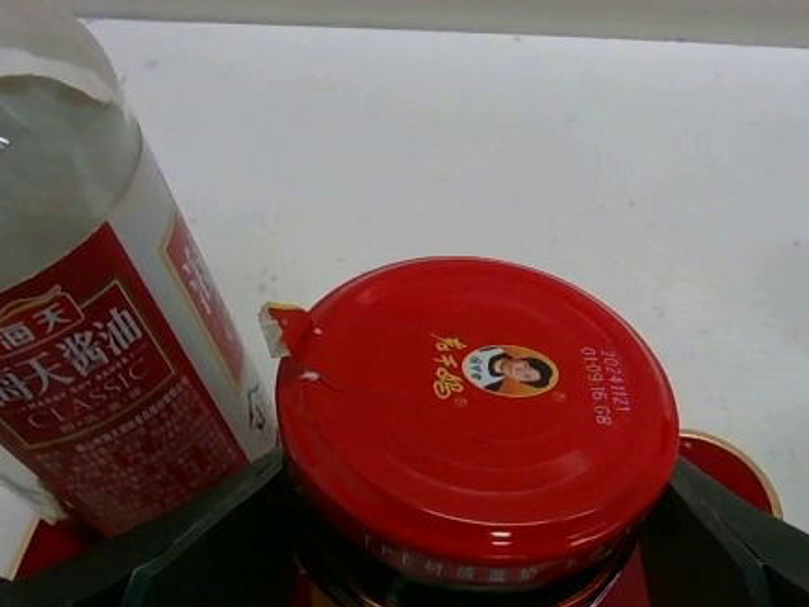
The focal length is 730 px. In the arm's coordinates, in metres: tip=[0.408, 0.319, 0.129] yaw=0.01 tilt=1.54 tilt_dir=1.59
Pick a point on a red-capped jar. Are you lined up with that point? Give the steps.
Red-capped jar: at (479, 426)
Where the gripper would land if lowered vertically: (468, 461)
Gap right in the picture ≈ 0.005 m
Gap up in the picture ≈ -0.018 m, ignoring height (the point only appears above the landing spot because of the viewpoint)
Picture right, in the arm's axes = (cos(yaw), sin(yaw)) = (cos(0.01), sin(0.01)) = (1.000, 0.010)
Picture up, in the arm's axes = (-sin(yaw), cos(yaw)) = (-0.010, 1.000)
Move = gap right · picture right + gap up · picture up = 0.005 · (1.000, 0.010) + (-0.018) · (-0.010, 1.000) = (0.005, -0.018) m
Goal = tip + move = (0.408, 0.319) + (0.005, -0.018) = (0.413, 0.301) m
Length of the move = √(0.005² + (-0.018)²) = 0.019 m
Lined up (within 0.02 m)? 0.019 < 0.02, so yes
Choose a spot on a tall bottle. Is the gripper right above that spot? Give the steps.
Tall bottle: at (71, 351)
Where the gripper would land if lowered vertically: (468, 461)
Gap right in the picture ≈ -0.067 m
Gap up in the picture ≈ 0.004 m
Picture right, in the arm's axes = (cos(yaw), sin(yaw)) = (cos(0.01), sin(0.01)) = (1.000, 0.010)
Picture up, in the arm's axes = (-sin(yaw), cos(yaw)) = (-0.010, 1.000)
Move = gap right · picture right + gap up · picture up = -0.067 · (1.000, 0.010) + 0.004 · (-0.010, 1.000) = (-0.067, 0.003) m
Goal = tip + move = (0.408, 0.319) + (-0.067, 0.003) = (0.341, 0.322) m
Length of the move = √((-0.067)² + 0.003²) = 0.067 m
Lined up (within 0.02 m)? 0.067 ≥ 0.02, so no
